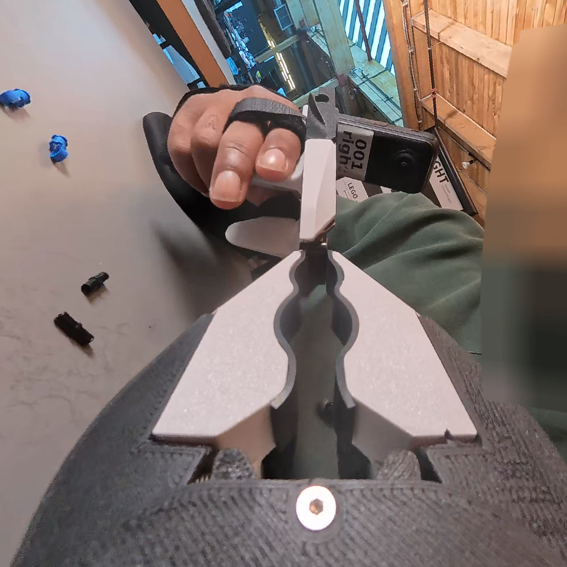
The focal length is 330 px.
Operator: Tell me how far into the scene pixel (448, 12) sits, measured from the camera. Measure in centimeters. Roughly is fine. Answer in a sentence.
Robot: Relative to the camera, pixel (448, 12) sits at a depth of 410 cm.
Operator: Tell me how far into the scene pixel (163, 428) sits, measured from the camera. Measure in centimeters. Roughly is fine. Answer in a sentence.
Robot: Relative to the camera, pixel (163, 428) sits at a depth of 7 cm.
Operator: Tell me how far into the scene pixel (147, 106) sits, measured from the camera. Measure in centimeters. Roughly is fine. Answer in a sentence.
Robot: Relative to the camera, pixel (147, 106) sits at a depth of 37 cm.
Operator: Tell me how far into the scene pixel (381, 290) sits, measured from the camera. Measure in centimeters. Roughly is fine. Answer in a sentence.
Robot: Relative to the camera, pixel (381, 290) sits at a depth of 10 cm.
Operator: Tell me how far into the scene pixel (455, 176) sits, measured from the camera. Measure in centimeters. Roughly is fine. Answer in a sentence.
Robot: Relative to the camera, pixel (455, 176) sits at a depth of 76 cm.
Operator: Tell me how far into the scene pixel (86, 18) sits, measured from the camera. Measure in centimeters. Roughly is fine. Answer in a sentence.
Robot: Relative to the camera, pixel (86, 18) sits at a depth of 32 cm.
